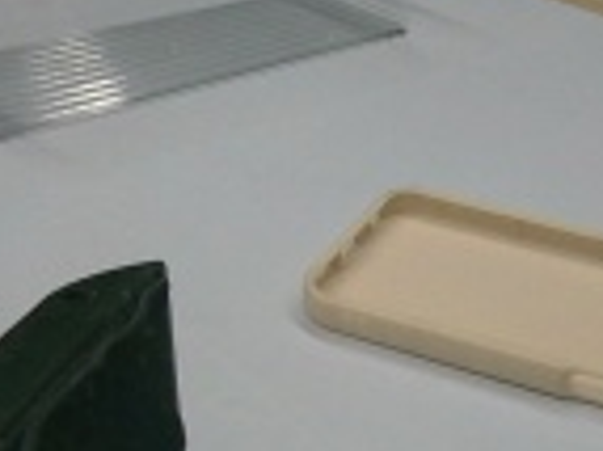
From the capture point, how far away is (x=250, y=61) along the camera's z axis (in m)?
0.473

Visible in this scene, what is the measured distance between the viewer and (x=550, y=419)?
246 mm

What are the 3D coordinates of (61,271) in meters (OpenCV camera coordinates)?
(-0.077, 0.016, 0.317)

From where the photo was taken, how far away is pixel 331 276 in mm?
308

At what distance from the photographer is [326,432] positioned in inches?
9.65

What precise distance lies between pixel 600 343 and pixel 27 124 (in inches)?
10.29

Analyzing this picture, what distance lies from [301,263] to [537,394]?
0.098m

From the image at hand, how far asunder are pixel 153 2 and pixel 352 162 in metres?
0.120

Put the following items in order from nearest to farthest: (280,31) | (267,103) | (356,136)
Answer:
(356,136) < (267,103) < (280,31)

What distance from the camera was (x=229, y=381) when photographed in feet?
0.869

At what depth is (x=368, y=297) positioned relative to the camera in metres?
0.300

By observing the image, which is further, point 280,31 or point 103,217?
point 280,31

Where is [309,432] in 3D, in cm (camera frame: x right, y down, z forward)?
(0.3, 5.5, 24.5)

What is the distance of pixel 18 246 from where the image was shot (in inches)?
12.98

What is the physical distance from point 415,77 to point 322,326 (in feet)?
0.702

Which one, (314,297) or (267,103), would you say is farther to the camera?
(267,103)

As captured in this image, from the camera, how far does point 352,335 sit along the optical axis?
28.2 cm

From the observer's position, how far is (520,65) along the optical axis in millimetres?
482

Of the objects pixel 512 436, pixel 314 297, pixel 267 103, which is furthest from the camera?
pixel 267 103

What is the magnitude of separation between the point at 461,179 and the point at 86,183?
146 mm

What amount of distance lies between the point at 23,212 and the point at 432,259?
0.489ft

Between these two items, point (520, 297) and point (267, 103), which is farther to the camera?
point (267, 103)

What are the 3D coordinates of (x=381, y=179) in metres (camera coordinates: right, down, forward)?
(0.033, -0.019, 0.370)
